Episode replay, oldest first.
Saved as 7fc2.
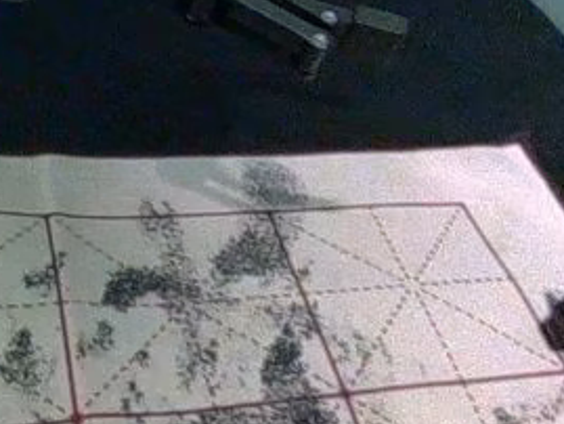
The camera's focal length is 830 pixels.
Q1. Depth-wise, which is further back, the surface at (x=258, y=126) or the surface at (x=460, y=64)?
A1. surface at (x=460, y=64)

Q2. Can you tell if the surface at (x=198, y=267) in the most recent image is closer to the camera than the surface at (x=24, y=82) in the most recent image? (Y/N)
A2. Y.

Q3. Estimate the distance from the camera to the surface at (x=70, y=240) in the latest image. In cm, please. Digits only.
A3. 32.8

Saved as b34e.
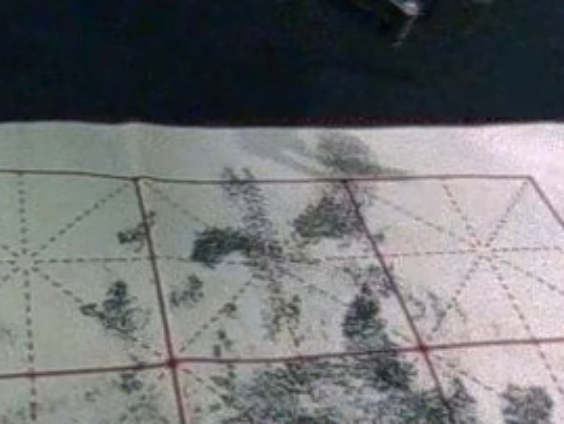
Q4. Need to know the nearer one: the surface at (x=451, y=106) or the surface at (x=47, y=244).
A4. surface at (x=47, y=244)

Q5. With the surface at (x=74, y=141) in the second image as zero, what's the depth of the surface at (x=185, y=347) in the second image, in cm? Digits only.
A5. -7.3

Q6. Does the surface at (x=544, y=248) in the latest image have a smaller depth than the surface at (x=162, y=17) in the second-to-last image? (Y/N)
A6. Y.

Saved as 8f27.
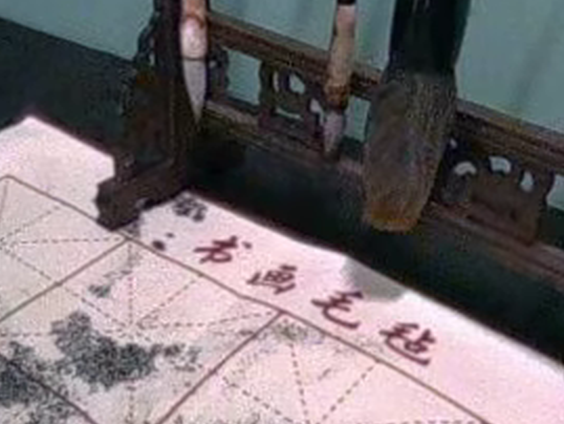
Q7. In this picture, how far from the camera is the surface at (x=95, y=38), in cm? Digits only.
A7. 61.5

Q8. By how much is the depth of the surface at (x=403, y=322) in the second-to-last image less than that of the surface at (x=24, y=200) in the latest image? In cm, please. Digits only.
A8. 12.0

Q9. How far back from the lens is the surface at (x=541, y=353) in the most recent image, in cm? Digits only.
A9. 35.9

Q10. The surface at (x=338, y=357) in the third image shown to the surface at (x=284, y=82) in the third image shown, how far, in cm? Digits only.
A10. 12.4

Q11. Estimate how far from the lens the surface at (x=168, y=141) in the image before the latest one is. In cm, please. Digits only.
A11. 38.4

